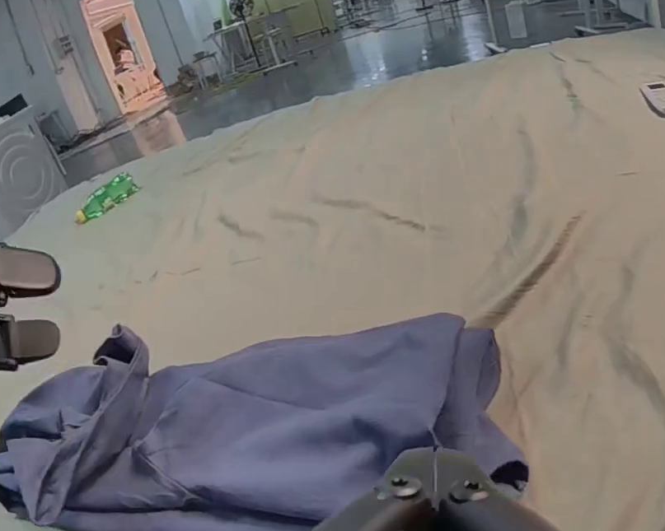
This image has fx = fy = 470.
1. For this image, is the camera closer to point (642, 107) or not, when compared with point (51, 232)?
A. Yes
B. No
A
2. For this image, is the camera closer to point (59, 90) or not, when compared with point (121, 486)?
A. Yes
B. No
B
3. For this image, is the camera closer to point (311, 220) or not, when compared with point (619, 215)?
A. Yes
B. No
B
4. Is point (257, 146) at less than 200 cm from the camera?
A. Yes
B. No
A
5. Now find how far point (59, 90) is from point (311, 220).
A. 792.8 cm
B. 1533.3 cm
A
